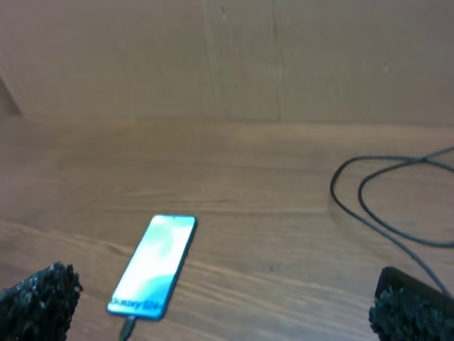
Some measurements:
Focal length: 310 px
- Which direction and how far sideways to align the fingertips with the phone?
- 0.105 m to the left
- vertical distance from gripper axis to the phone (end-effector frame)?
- 0.223 m down
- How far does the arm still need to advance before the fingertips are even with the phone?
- 0.219 m
